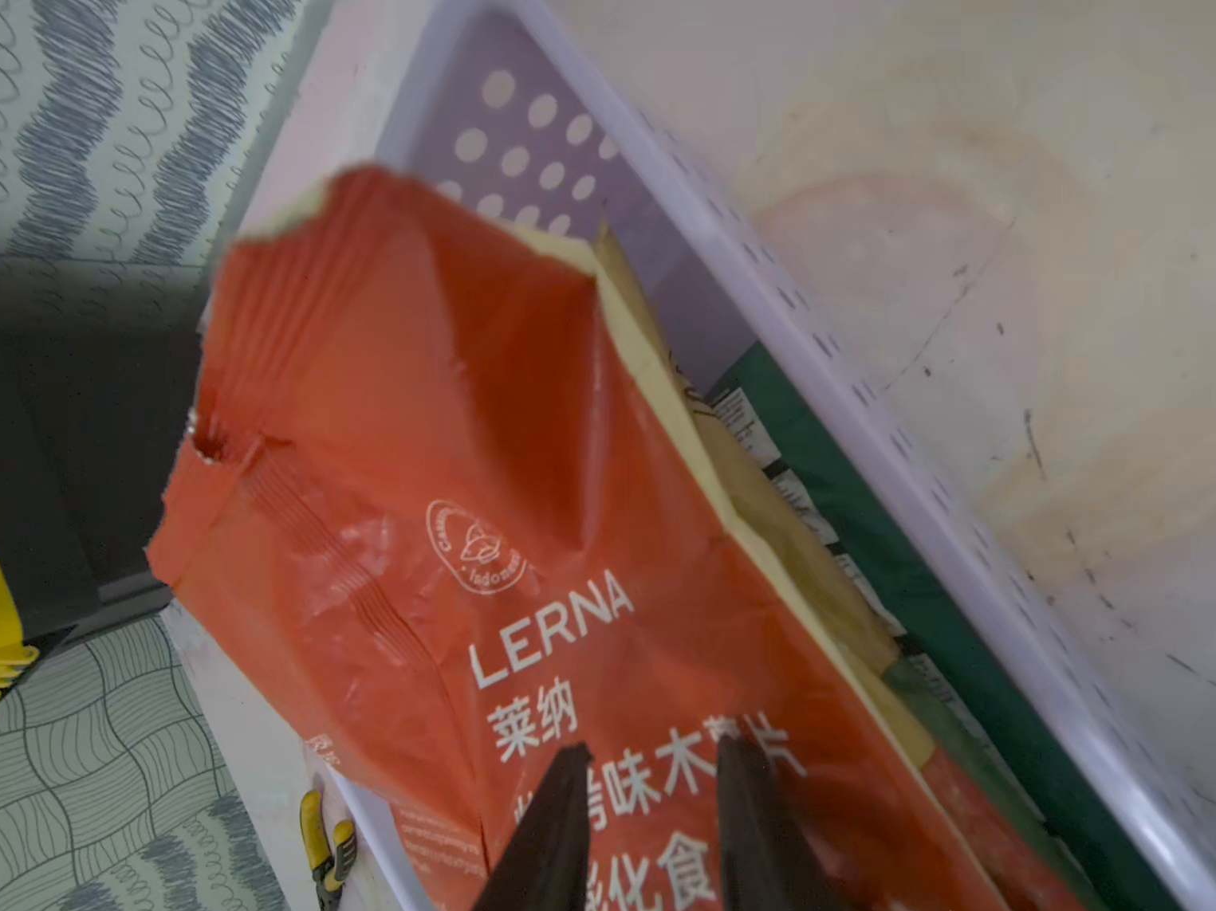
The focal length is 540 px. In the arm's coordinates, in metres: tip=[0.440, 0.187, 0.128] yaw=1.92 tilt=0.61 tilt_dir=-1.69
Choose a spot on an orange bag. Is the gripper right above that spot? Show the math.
Orange bag: pixel (450, 546)
Where the gripper would land: (659, 766)
Offset right in the image ≈ -0.049 m
Offset up in the image ≈ 0.032 m
Image right, in the arm's axes = (cos(yaw), sin(yaw)) = (cos(1.92), sin(1.92)) = (-0.342, 0.940)
Image up, in the arm's axes = (-sin(yaw), cos(yaw)) = (-0.940, -0.342)
Move = offset right * image right + offset up * image up = -0.049 * (-0.342, 0.940) + 0.032 * (-0.940, -0.342) = (-0.013, -0.057) m
New position = tip + move = (0.440, 0.187) + (-0.013, -0.057) = (0.427, 0.130) m
Length of the move = sqrt((-0.013)^2 + (-0.057)^2) = 0.058 m
Lined up (within 0.02 m)? 0.058 >= 0.02, so no
